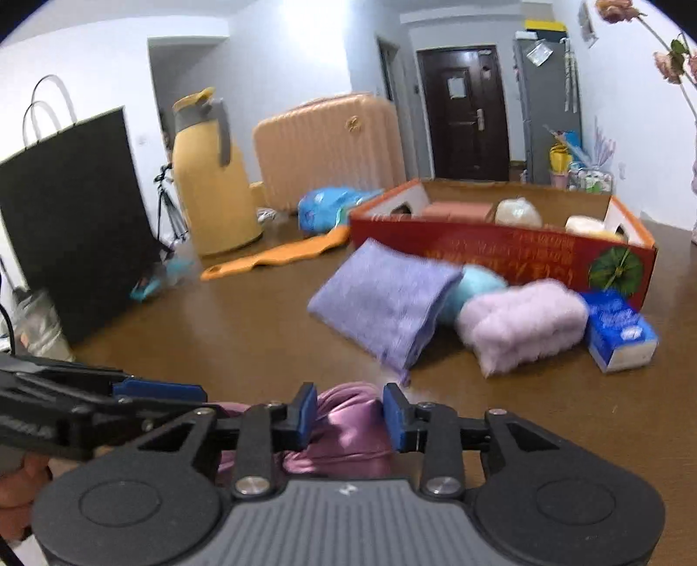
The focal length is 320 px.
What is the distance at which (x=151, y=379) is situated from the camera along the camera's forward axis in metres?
0.269

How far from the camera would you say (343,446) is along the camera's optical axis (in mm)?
122

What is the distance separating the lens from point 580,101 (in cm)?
177.1

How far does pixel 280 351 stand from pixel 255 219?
39.7cm

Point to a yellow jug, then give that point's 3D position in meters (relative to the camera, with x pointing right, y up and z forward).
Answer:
(209, 174), at (-0.242, 0.241, 0.488)

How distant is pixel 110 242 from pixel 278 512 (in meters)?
0.544

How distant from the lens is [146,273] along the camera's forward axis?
474 mm

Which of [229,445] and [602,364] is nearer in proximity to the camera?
[229,445]

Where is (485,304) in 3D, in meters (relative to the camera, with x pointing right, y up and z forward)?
(0.096, 0.007, 0.216)

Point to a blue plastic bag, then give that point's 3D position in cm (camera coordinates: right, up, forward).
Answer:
(327,207), at (-3.7, 17.8, 52.2)

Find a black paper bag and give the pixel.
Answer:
(74,218)

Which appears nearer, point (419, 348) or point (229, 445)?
point (229, 445)

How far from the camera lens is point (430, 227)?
12.05 inches

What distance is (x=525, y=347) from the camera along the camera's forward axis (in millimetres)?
196

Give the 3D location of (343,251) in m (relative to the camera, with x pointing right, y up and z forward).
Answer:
(-0.009, 0.088, 0.455)

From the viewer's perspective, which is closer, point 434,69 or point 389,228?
point 389,228

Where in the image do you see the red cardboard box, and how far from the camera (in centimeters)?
(501, 253), 27.8 centimeters

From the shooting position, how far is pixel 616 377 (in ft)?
0.572

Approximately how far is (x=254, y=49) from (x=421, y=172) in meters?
2.663

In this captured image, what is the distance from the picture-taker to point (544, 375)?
19.7cm

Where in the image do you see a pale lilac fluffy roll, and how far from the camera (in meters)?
[523,325], 0.191 meters

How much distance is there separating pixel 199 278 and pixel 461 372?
1.374ft

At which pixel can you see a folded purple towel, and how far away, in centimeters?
(384, 305), 25.1 centimeters
